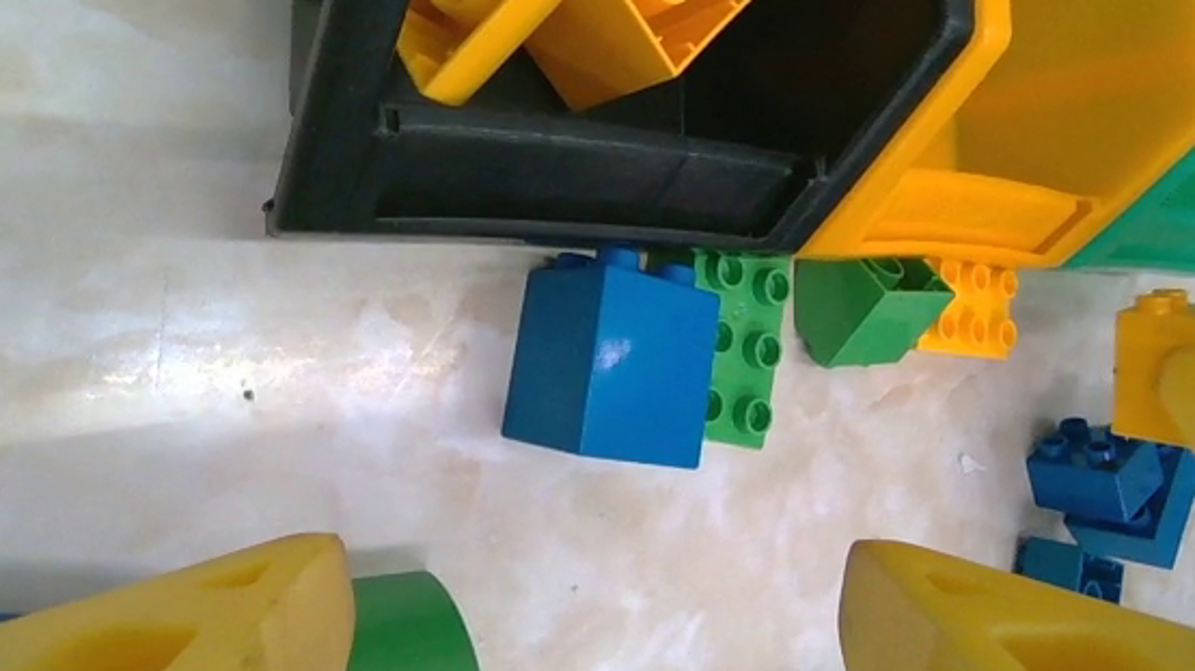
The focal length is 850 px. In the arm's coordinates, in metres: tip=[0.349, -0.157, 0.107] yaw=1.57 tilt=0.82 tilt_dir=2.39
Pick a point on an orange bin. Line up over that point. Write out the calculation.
Orange bin: pixel (928, 210)
Where the gripper would land: (322, 482)
Gap right in the image ≈ 0.137 m
Gap up in the image ≈ 0.062 m
Image right, in the arm's axes = (cos(yaw), sin(yaw)) = (cos(1.57), sin(1.57)) = (0.001, 1.000)
Image up, in the arm's axes = (-sin(yaw), cos(yaw)) = (-1.000, 0.001)
Move = gap right * image right + gap up * image up = 0.137 * (0.001, 1.000) + 0.062 * (-1.000, 0.001) = (-0.062, 0.137) m
Target = tip + move = (0.349, -0.157) + (-0.062, 0.137) = (0.287, -0.020) m
Length of the move = sqrt((-0.062)^2 + 0.137^2) = 0.150 m
Already lined up (within 0.02 m)? 0.150 >= 0.02, so no
